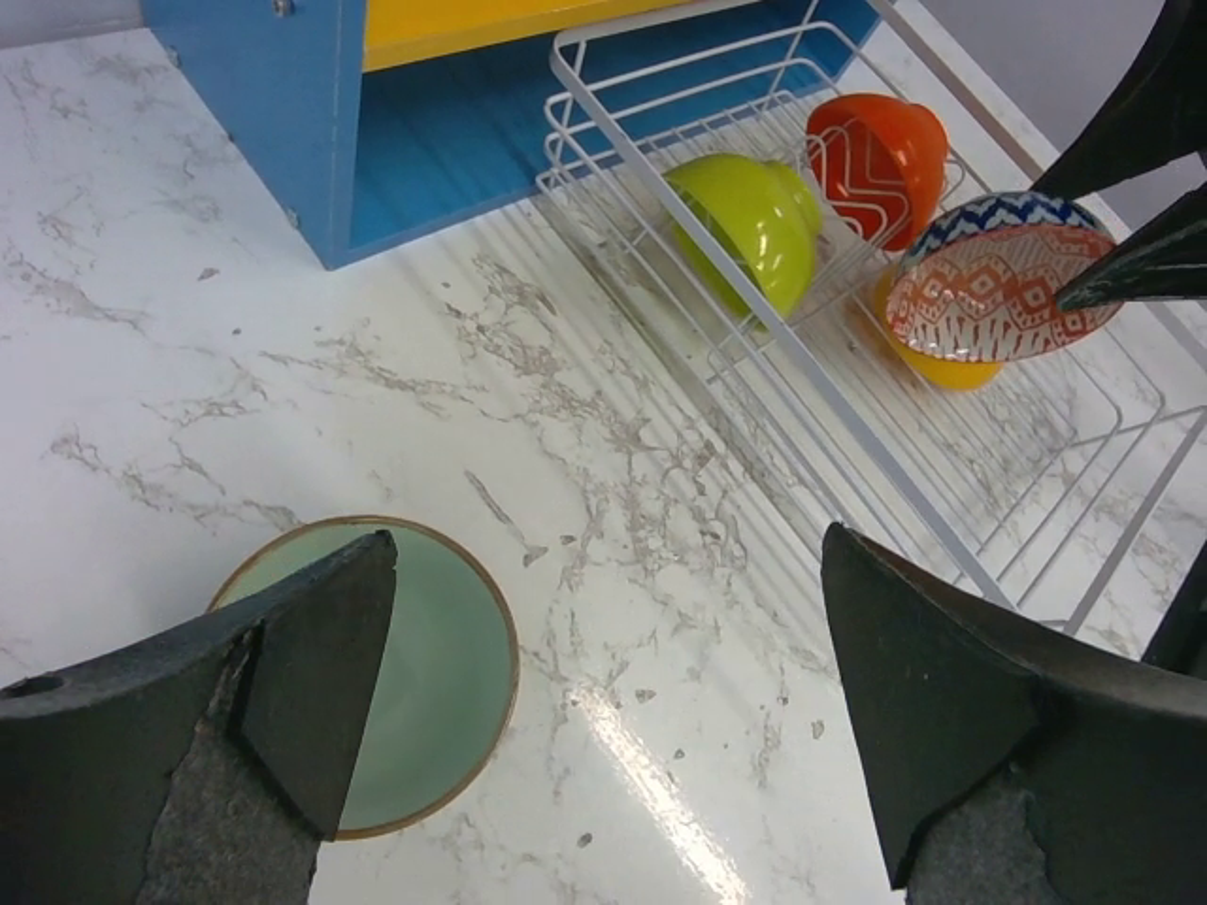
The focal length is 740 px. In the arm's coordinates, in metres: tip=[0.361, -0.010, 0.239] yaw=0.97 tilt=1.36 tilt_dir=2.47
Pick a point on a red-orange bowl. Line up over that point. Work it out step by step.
Red-orange bowl: at (877, 163)
Spot straight below the gripper: (474, 689)
Offset right in the picture: about 0.226 m
Offset up in the picture: about 0.335 m
Picture right, in the arm's axes = (cos(yaw), sin(yaw)) = (cos(0.97), sin(0.97)) = (0.565, 0.825)
Picture up, in the arm's axes = (-sin(yaw), cos(yaw)) = (-0.825, 0.565)
Move = offset right * picture right + offset up * picture up = 0.226 * (0.565, 0.825) + 0.335 * (-0.825, 0.565) = (-0.149, 0.376) m
Goal = tip + move = (0.361, -0.010) + (-0.149, 0.376) = (0.212, 0.366) m
Length of the move = sqrt((-0.149)^2 + 0.376^2) = 0.404 m
Lined up to begin with (within 0.02 m)? 0.404 >= 0.02, so no
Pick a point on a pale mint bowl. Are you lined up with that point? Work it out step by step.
Pale mint bowl: at (427, 681)
Spot straight below the gripper: (474, 689)
Offset right in the picture: about -0.018 m
Offset up in the picture: about 0.006 m
Picture right, in the arm's axes = (cos(yaw), sin(yaw)) = (cos(0.97), sin(0.97)) = (0.565, 0.825)
Picture up, in the arm's axes = (-sin(yaw), cos(yaw)) = (-0.825, 0.565)
Move = offset right * picture right + offset up * picture up = -0.018 * (0.565, 0.825) + 0.006 * (-0.825, 0.565) = (-0.015, -0.011) m
Goal = tip + move = (0.361, -0.010) + (-0.015, -0.011) = (0.346, -0.021) m
Length of the move = sqrt((-0.015)^2 + (-0.011)^2) = 0.019 m
Lined up (within 0.02 m)? 0.019 < 0.02, so yes
